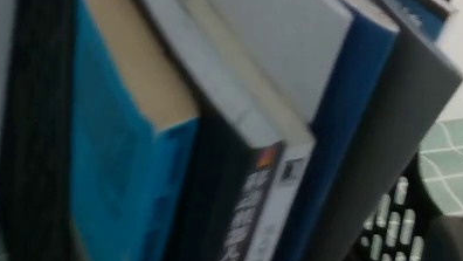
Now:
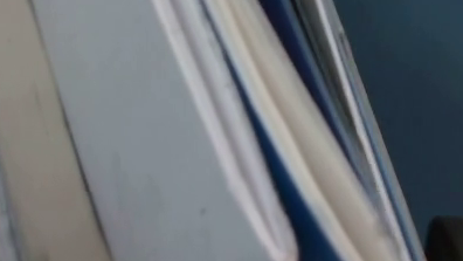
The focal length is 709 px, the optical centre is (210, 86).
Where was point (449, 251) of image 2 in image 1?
on the gripper
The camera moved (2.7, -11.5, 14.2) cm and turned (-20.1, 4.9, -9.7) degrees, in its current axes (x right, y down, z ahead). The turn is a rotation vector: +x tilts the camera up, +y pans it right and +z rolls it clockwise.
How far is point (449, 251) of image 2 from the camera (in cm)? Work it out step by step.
Same point in image 1: it moves with the camera, so can't triangulate
Depth by eye ~ 10.4 cm
